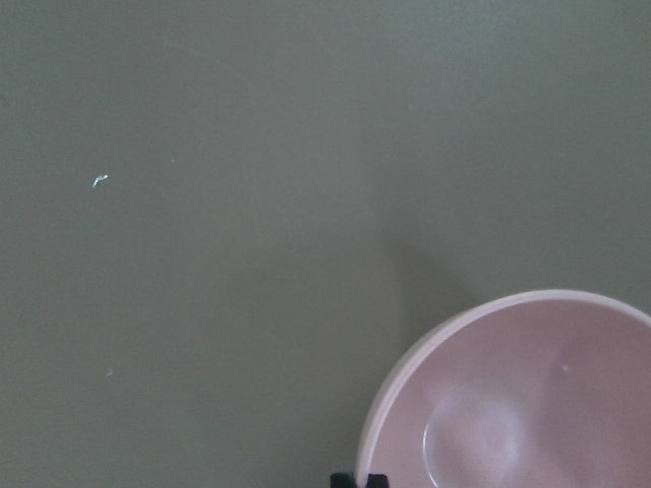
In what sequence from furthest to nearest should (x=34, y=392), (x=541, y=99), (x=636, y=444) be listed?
1. (x=541, y=99)
2. (x=34, y=392)
3. (x=636, y=444)

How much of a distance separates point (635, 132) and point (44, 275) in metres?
0.343

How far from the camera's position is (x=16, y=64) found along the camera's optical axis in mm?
234

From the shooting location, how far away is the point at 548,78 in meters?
0.284

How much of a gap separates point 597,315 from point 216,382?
0.586ft

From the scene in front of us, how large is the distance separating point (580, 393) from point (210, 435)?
0.577ft

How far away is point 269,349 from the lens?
0.247 meters

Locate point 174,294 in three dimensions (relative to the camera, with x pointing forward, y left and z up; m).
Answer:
(0.240, 0.077, -0.024)

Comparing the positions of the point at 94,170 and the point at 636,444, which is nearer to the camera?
the point at 636,444

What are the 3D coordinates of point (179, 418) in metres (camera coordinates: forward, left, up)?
(0.237, 0.073, -0.086)

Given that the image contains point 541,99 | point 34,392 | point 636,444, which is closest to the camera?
point 636,444

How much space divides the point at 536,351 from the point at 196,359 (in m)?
0.161

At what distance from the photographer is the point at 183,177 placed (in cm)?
24.5

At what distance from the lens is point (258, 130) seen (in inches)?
9.95

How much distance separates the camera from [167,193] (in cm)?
24.3

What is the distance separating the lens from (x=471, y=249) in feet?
0.880

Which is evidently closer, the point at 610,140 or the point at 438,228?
the point at 438,228

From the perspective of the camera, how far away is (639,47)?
0.295 metres

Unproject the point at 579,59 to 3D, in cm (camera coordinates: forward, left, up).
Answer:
(28.8, -15.4, 11.4)

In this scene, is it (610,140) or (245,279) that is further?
(610,140)

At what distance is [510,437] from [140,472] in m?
0.178

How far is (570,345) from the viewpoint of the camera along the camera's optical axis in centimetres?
20.2

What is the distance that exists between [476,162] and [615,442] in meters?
0.155
